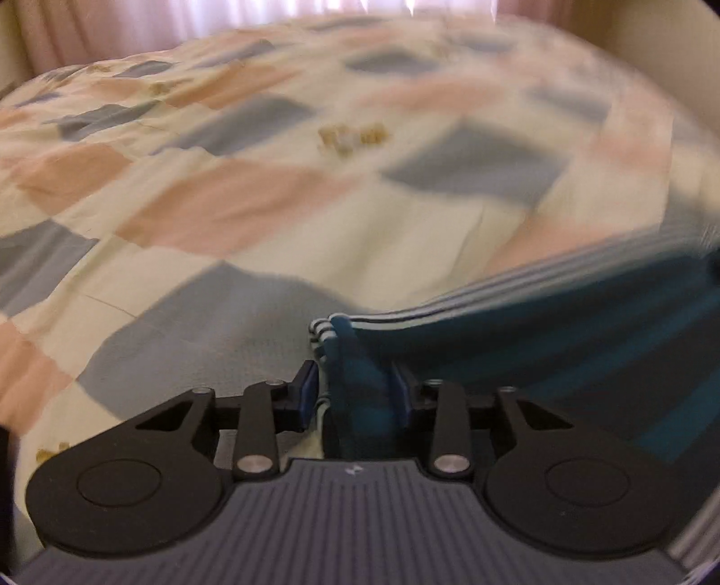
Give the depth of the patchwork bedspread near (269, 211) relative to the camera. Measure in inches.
It's roughly 10 inches from the lens.
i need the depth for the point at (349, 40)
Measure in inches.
Maybe 19 inches.
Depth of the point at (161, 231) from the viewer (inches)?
Approximately 9 inches.
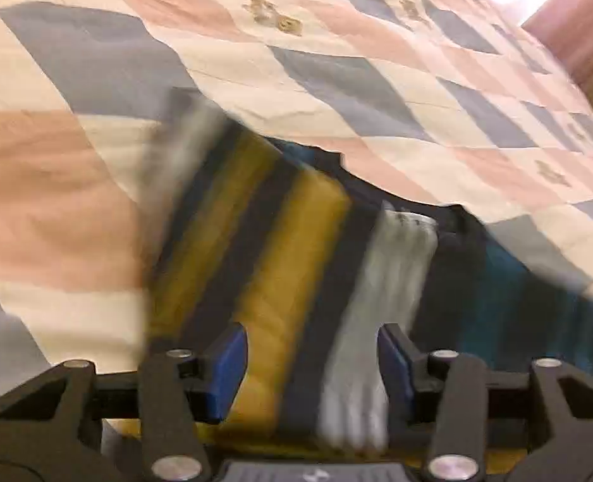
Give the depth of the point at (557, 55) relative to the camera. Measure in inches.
It's roughly 65 inches from the lens.
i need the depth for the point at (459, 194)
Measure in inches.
Maybe 19 inches.
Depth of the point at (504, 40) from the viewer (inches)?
Approximately 36 inches.
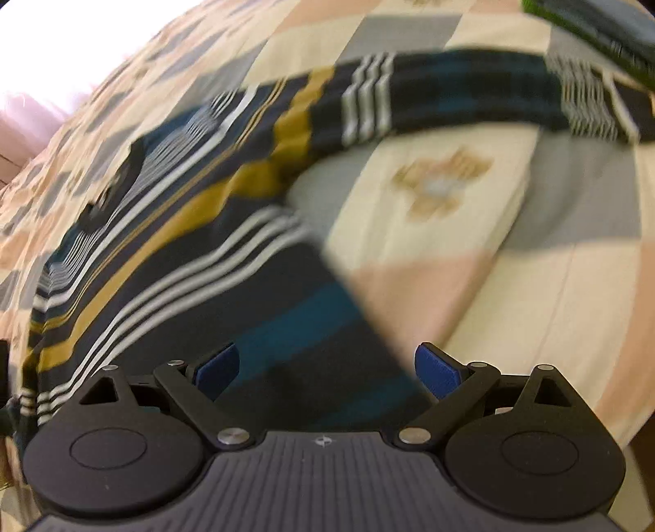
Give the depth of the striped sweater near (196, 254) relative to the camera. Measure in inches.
It's roughly 9 inches from the lens.
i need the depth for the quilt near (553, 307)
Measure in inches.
Maybe 6 inches.
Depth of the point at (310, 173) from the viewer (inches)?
Approximately 9 inches.
